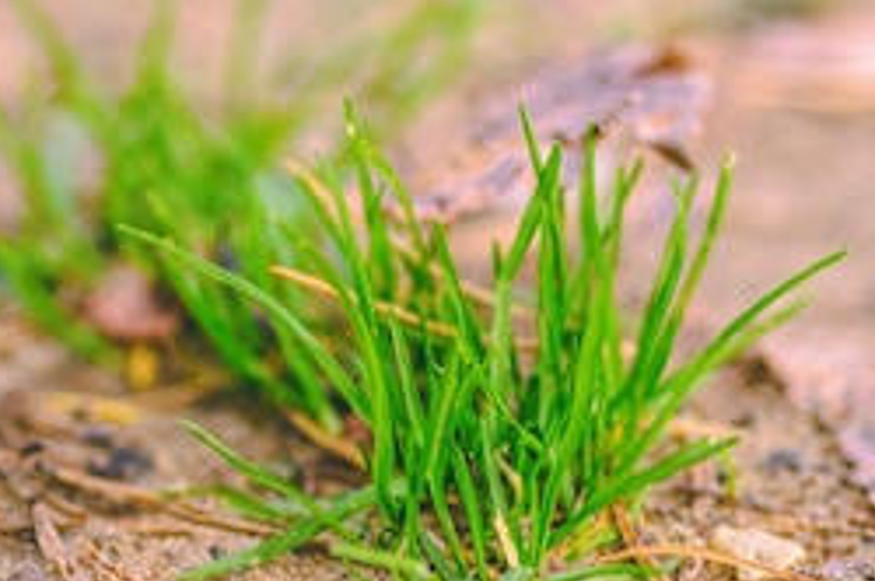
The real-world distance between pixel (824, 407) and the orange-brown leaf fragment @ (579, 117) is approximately 6.4 cm.
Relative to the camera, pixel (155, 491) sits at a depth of 27.1 cm.
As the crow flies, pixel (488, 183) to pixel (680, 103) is 3.2 cm.
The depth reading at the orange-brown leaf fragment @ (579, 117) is 27.2 cm.
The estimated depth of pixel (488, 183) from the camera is 26.9 cm.
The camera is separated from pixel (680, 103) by 26.8 cm.
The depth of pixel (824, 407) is 28.5 cm.
